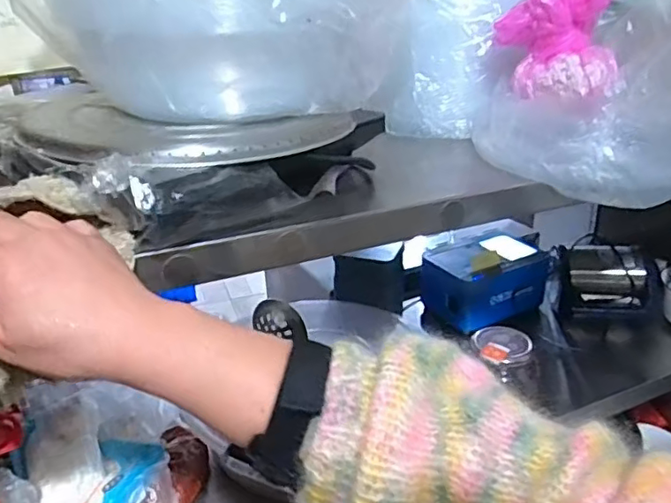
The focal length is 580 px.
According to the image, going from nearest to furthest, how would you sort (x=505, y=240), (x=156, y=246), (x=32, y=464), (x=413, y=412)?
1. (x=413, y=412)
2. (x=156, y=246)
3. (x=32, y=464)
4. (x=505, y=240)

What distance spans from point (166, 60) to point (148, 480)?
38.3 cm

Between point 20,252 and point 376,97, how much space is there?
18.44 inches

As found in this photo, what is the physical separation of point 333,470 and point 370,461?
0.027 m

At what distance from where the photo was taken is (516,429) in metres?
0.280

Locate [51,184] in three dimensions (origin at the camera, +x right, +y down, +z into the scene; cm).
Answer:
(-18.3, -4.3, 38.3)

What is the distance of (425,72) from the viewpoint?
2.123 ft

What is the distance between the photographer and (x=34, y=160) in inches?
16.17

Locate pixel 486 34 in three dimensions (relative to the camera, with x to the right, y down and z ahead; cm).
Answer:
(16.2, -23.2, 61.8)

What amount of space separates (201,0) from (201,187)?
119 mm

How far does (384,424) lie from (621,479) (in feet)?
0.351

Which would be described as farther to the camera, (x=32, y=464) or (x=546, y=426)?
(x=32, y=464)

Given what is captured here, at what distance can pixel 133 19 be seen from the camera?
1.318ft

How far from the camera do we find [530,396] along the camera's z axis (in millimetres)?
650

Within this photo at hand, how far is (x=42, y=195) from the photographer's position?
0.363 metres

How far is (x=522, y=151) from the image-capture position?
519 millimetres

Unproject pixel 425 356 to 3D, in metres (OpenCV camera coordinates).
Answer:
(0.048, 0.056, 0.308)

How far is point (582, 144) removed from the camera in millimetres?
489

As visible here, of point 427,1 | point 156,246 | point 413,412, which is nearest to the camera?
point 413,412

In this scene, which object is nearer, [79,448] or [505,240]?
[79,448]

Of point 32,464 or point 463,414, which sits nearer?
point 463,414

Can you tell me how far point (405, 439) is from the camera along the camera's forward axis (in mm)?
272

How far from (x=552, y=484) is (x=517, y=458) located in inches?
0.82
